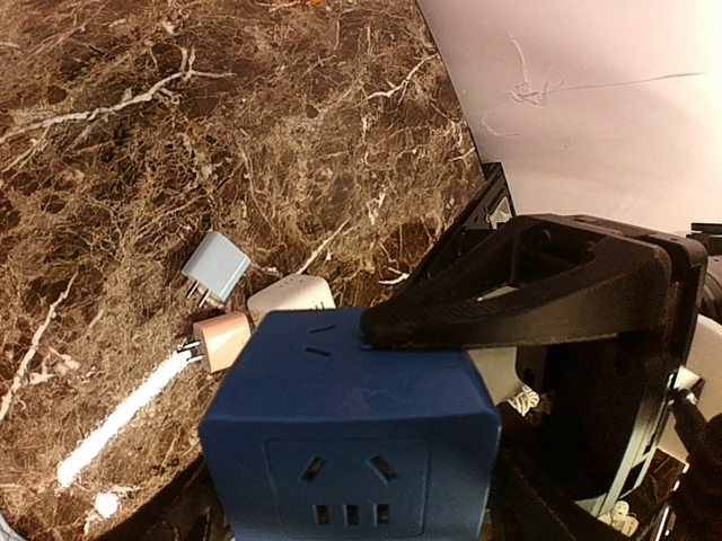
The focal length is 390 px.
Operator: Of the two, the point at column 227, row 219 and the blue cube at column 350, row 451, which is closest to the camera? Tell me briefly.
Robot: The blue cube at column 350, row 451 is closest.
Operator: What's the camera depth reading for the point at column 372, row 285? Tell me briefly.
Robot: The depth is 0.457m.
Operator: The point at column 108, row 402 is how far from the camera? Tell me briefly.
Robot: Close to 0.259m.
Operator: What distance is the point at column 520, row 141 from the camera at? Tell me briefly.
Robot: Looks like 0.618m.
